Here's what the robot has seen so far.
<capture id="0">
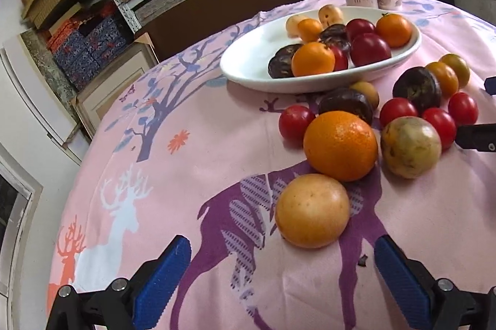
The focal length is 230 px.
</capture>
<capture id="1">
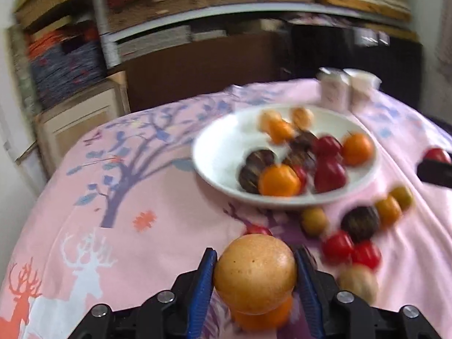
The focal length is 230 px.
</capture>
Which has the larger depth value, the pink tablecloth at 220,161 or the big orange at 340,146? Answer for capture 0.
The pink tablecloth, by depth.
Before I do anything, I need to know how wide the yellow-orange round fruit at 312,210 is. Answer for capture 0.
Something like 4.1 cm.
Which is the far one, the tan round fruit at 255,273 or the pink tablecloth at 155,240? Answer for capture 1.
That's the pink tablecloth.
